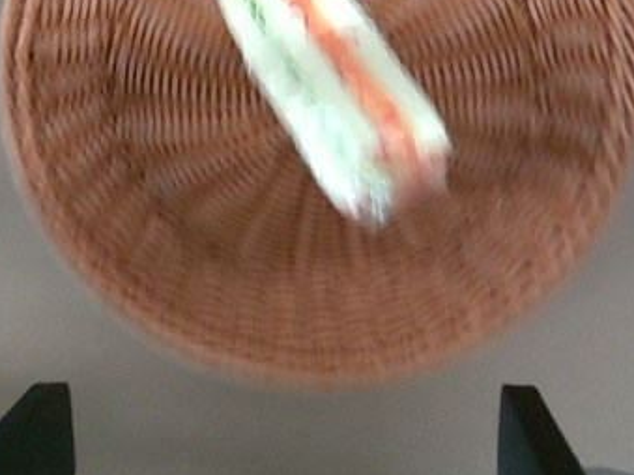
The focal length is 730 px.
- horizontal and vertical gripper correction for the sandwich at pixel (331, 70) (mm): 8 right, 67 up
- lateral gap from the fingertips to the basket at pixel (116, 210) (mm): 104 left
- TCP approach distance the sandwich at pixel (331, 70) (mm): 135
